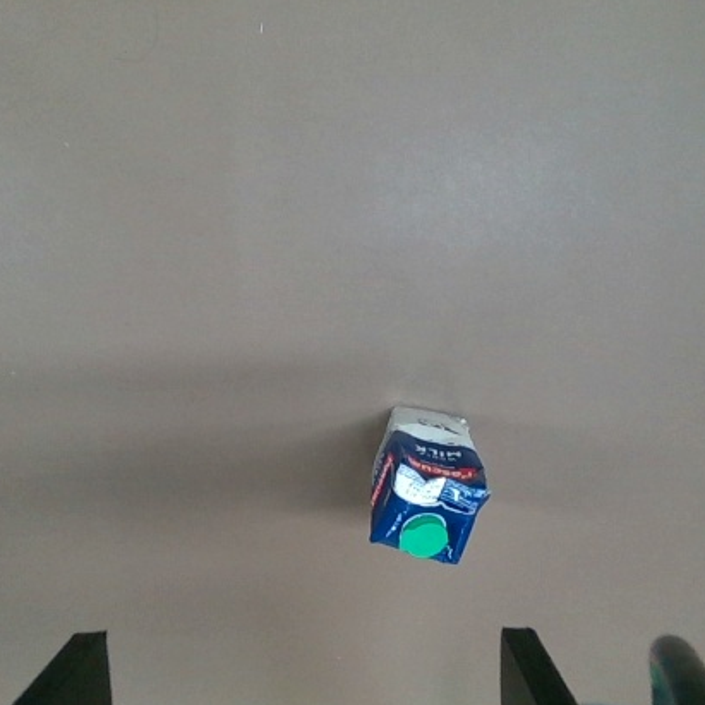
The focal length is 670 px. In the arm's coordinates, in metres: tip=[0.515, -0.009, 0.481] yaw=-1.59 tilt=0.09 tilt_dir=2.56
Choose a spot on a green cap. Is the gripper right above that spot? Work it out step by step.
Green cap: pixel (422, 537)
Spot straight below the gripper: (355, 367)
Error right in the picture: about 0.053 m
Error up in the picture: about -0.103 m
Picture right, in the arm's axes = (cos(yaw), sin(yaw)) = (cos(-1.59), sin(-1.59)) = (-0.019, -1.000)
Picture up, in the arm's axes = (-sin(yaw), cos(yaw)) = (1.000, -0.019)
Move = error right * picture right + error up * picture up = 0.053 * (-0.019, -1.000) + (-0.103) * (1.000, -0.019) = (-0.104, -0.051) m
Target = tip + move = (0.515, -0.009) + (-0.104, -0.051) = (0.411, -0.060) m
Length of the move = sqrt((-0.104)^2 + (-0.051)^2) = 0.116 m
Lined up (within 0.02 m)? 0.116 >= 0.02, so no
